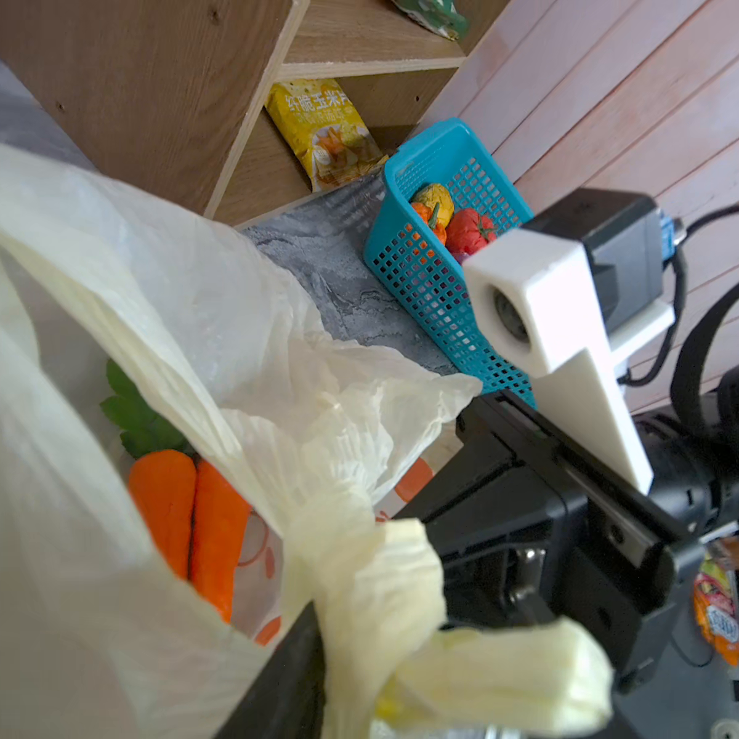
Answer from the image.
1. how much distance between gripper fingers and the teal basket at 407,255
About 0.381 meters.
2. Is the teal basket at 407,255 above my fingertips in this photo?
Yes.
